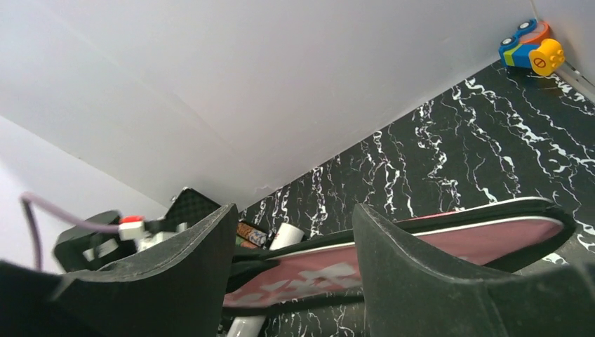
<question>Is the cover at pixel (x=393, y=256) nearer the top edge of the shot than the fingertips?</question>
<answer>No.</answer>
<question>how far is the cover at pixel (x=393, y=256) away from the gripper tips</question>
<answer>7 cm, roughly.</answer>
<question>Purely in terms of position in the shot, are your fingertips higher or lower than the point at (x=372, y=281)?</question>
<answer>The fingertips are higher in the shot.</answer>
